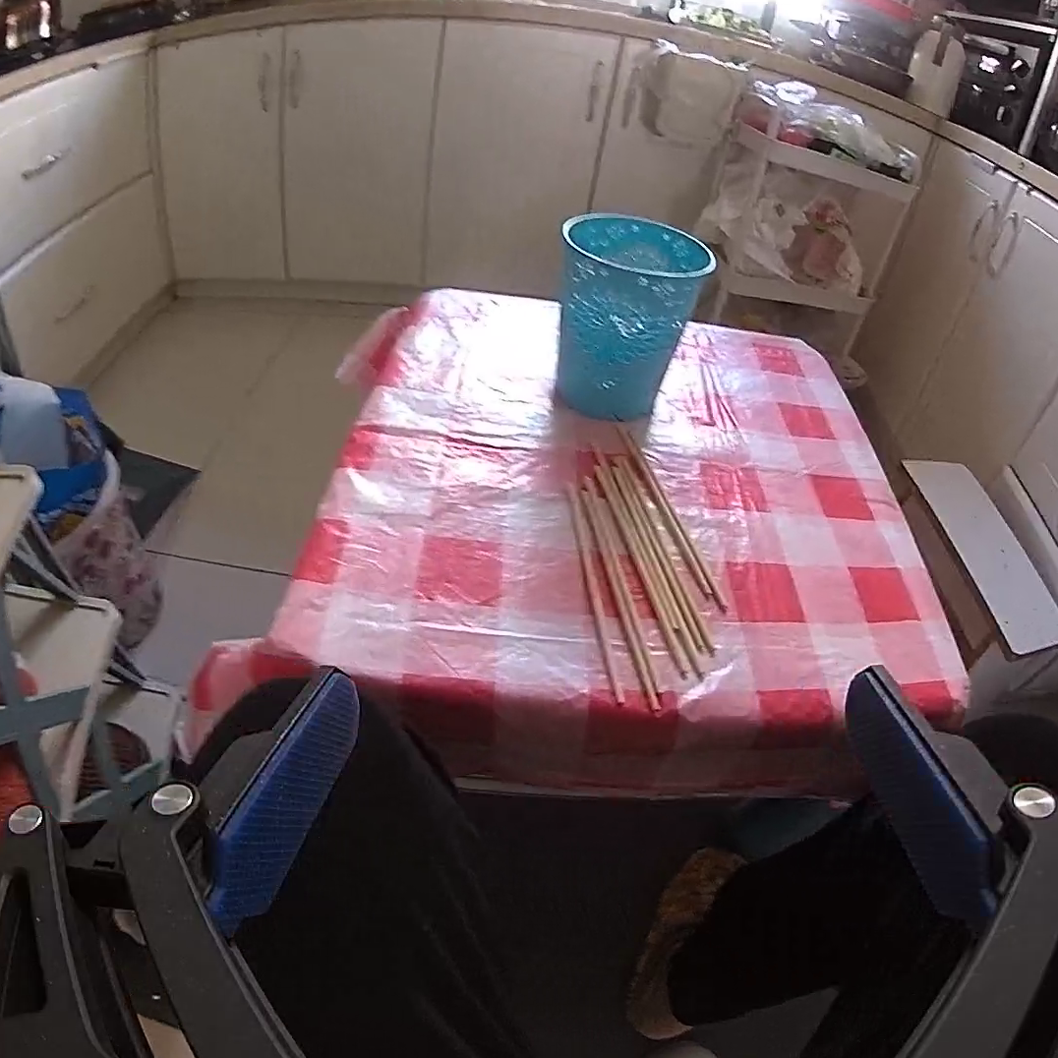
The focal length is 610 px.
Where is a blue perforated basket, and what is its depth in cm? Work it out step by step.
Pixel: (629, 318)
Edges: (559, 315), (689, 321)
Size in pixels = sqrt((689 - 559)^2 + (321 - 315)^2) = 130 px
True size: about 11.0 cm
Depth = focal length * true size / size in pixels = 610 * 11.0 / 130 = 51.6 cm
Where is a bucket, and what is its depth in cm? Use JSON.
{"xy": [77, 473], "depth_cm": 51.1}
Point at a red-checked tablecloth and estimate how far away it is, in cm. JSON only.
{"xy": [455, 571], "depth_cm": 40.1}
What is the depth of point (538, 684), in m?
0.35
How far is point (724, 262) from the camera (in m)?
1.12
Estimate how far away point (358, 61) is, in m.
0.96
